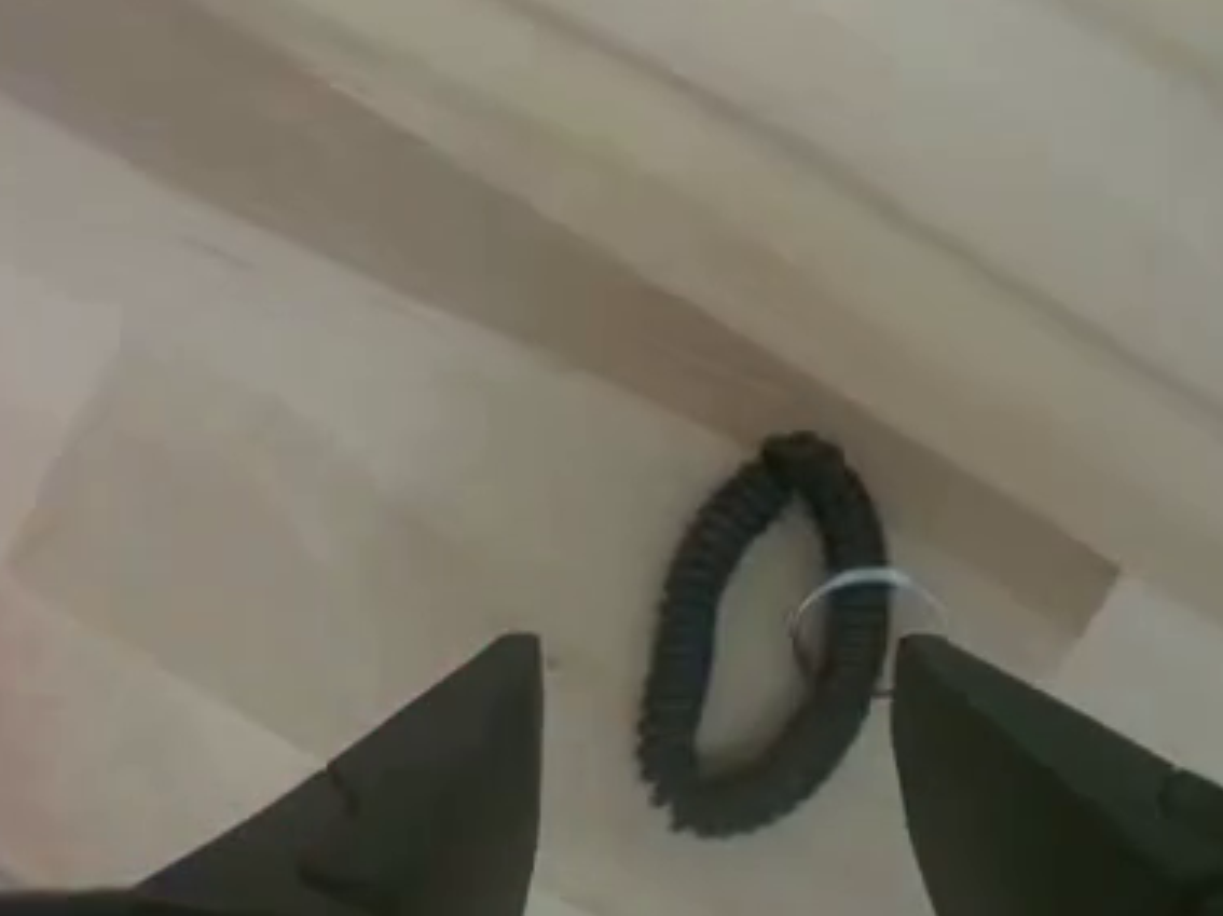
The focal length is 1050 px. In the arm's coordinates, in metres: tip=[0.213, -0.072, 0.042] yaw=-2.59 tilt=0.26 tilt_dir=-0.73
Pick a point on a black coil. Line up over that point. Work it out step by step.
Black coil: pixel (736, 801)
Going straight down, the gripper lands at: (721, 576)
Error right in the image ≈ 0.003 m
Error up in the image ≈ -0.037 m
Image right, in the arm's axes = (cos(yaw), sin(yaw)) = (cos(-2.59), sin(-2.59)) = (-0.852, -0.524)
Image up, in the arm's axes = (-sin(yaw), cos(yaw)) = (0.524, -0.852)
Move = error right * image right + error up * image up = 0.003 * (-0.852, -0.524) + (-0.037) * (0.524, -0.852) = (-0.022, 0.030) m
Target = tip + move = (0.213, -0.072) + (-0.022, 0.030) = (0.191, -0.042) m
Distance to move = sqrt((-0.022)^2 + 0.030^2) = 0.037 m
Lined up to begin with (within 0.02 m)? 0.037 >= 0.02, so no
